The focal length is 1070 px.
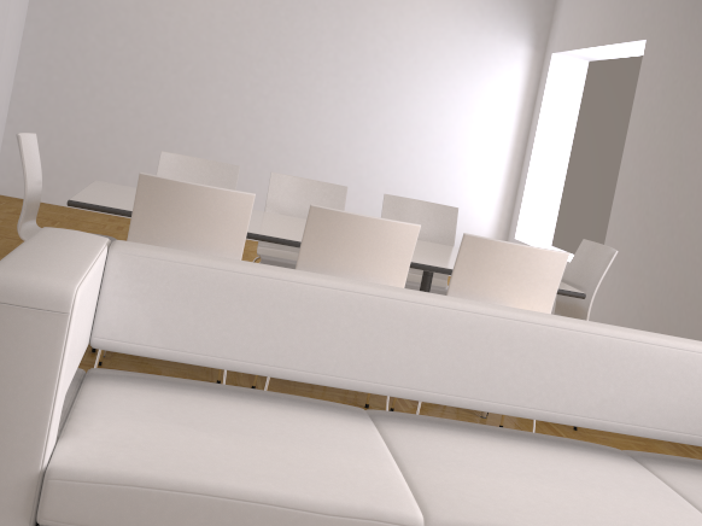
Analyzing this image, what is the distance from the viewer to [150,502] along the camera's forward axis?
2.11m

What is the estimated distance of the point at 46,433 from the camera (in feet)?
6.81

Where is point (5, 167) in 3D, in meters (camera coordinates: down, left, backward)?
(-0.93, 3.36, -10.38)

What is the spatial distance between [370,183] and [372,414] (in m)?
8.10

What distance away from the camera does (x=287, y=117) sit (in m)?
10.7

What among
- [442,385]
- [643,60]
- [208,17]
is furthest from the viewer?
[208,17]

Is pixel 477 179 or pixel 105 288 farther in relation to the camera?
pixel 477 179

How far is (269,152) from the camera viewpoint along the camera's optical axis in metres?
10.7

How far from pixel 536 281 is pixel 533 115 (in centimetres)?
671

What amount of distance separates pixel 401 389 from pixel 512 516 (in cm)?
59

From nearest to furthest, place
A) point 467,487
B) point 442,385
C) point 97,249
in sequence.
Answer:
point 467,487 < point 97,249 < point 442,385

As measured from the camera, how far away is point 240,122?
10632 millimetres

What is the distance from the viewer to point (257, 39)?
415 inches

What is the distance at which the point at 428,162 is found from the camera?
1096 cm

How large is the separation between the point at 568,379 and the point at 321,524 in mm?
970

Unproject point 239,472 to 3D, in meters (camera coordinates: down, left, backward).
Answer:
(0.42, 0.23, -2.22)

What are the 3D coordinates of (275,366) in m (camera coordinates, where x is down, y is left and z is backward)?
(0.26, 0.19, -2.74)

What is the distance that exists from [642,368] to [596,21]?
24.1 feet

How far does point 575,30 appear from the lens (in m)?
10.1

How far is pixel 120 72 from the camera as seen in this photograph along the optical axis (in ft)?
34.1

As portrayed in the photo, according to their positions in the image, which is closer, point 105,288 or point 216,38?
point 105,288

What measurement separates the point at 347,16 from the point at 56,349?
29.5ft

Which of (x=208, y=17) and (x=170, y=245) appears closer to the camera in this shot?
(x=170, y=245)
